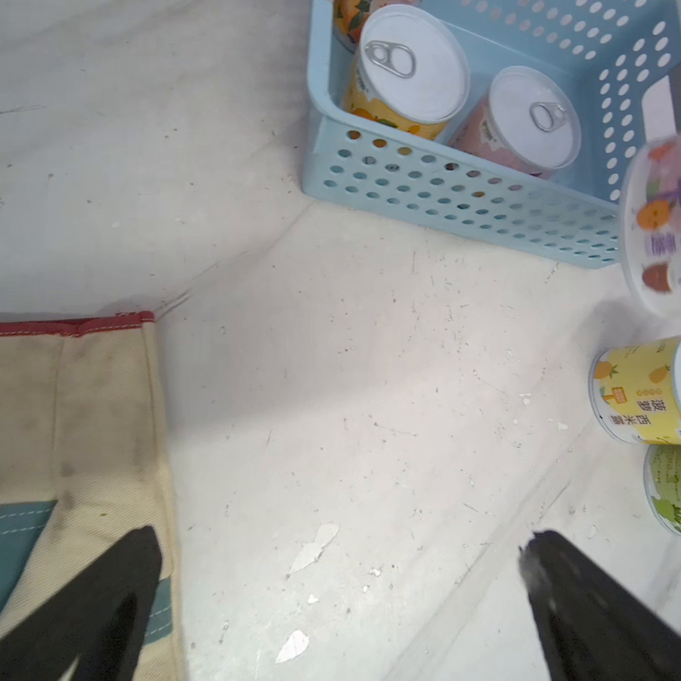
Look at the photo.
Query: to reach the pink-labelled can @ 521,129 the gripper should move how much each direction in its frame
Measure in cm. Tell me briefly.
Result: 11.6 cm right, 8.8 cm up and 22.3 cm forward.
